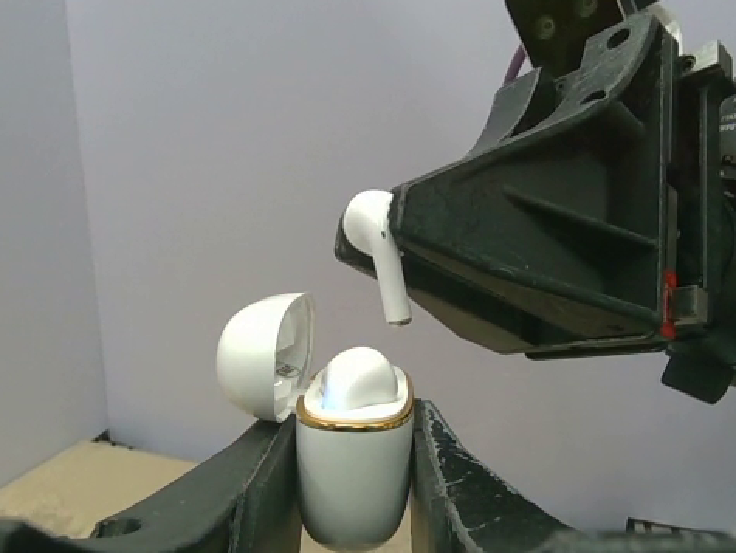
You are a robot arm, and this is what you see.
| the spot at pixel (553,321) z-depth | 6in |
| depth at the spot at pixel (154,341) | 33in |
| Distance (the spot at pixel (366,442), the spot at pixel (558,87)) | 6in |
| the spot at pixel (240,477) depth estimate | 4in |
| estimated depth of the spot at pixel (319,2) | 26in |
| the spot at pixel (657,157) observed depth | 7in |
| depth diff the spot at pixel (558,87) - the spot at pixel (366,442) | 4in |
